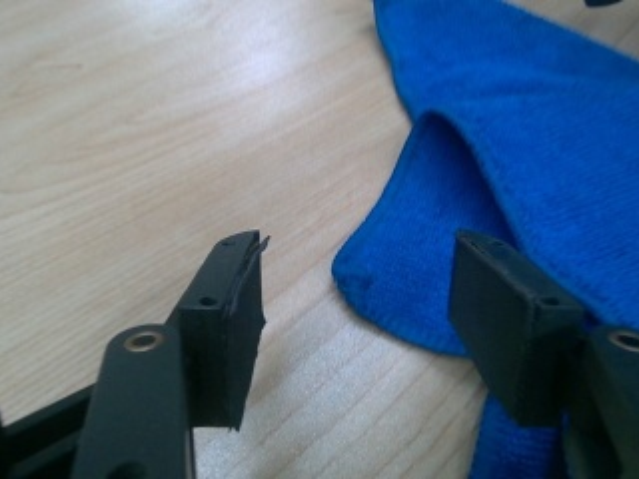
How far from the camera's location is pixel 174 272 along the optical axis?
14.1cm

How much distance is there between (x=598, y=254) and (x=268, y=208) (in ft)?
0.328

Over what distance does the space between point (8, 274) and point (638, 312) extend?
18.0 cm

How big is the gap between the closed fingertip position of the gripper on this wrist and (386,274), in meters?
0.017

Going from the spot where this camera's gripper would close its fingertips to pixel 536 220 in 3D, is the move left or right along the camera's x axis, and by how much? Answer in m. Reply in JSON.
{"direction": "right", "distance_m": 0.050}

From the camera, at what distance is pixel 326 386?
0.122 meters

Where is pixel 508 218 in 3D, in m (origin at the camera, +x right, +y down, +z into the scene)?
(0.050, -0.006, 0.115)

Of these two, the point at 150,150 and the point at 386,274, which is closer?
the point at 386,274

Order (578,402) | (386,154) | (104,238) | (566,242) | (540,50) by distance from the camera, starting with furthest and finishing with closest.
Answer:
(540,50) > (386,154) > (104,238) > (566,242) > (578,402)

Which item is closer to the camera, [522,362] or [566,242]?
[522,362]

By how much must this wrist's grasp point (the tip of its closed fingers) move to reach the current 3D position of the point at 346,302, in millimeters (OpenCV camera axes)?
(1, 12, 22)

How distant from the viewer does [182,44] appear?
20.5 centimetres

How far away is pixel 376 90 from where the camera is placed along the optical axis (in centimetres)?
18.8

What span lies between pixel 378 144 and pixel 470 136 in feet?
0.163

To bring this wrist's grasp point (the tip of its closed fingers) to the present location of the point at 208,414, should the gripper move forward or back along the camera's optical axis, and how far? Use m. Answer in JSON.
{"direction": "back", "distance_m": 0.041}

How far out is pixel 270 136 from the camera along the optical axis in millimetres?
173

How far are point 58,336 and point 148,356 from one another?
8.6cm

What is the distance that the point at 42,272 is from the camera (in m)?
0.141

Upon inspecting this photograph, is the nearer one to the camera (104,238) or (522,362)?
(522,362)

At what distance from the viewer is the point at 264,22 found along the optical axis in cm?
21.5

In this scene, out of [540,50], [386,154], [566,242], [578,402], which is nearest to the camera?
[578,402]

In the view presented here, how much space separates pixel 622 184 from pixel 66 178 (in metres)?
0.191

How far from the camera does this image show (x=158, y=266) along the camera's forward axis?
14.2 centimetres

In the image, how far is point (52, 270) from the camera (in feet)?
0.463

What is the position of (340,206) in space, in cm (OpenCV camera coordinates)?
(0.7, -1.2, 15.5)

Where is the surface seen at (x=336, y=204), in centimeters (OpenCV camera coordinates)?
(0.6, -1.2, 15.5)

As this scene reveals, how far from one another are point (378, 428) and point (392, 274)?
0.138 feet
